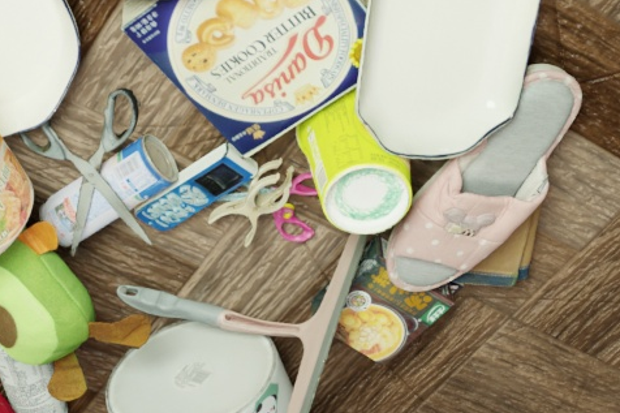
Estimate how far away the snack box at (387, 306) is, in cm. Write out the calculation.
Endpoints: (337, 338), (459, 286)
Actual span ≈ 14.1 cm
Span in pixels = √((459 − 337)² + (338 − 286)²) = 133 px
Focal length ≈ 1200 px
Depth = focal length × actual span ÷ span in pixels = 1200 × 14.1 ÷ 133 = 127.2 cm
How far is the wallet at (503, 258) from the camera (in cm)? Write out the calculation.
Endpoints: (457, 284), (539, 212)
Actual span ≈ 11.2 cm
Span in pixels = √((539 − 457)² + (284 − 212)²) = 109 px
Depth = focal length × actual span ÷ span in pixels = 1200 × 11.2 ÷ 109 = 123.3 cm
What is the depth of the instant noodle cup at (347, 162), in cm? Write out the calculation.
Endpoints: (317, 111), (392, 227)
Actual span ≈ 12.7 cm
Span in pixels = √((392 − 317)² + (227 − 111)²) = 138 px
Depth = focal length × actual span ÷ span in pixels = 1200 × 12.7 ÷ 138 = 110.4 cm
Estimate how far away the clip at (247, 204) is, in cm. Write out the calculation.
Endpoints: (207, 222), (294, 167)
Actual span ≈ 10.0 cm
Span in pixels = √((294 − 207)² + (222 − 167)²) = 103 px
Depth = focal length × actual span ÷ span in pixels = 1200 × 10.0 ÷ 103 = 116.5 cm
